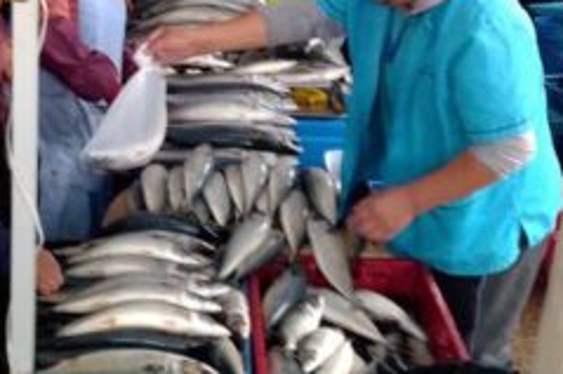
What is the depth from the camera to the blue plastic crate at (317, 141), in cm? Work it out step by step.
Edges: (319, 116), (319, 167)
Real size across the line of sight ≈ 19.6 cm
Size in pixels = 167 - 116 = 51 px
Focal length ≈ 1090 px
Depth = focal length · real size / size in pixels = 1090 · 19.6 / 51 = 418.9 cm
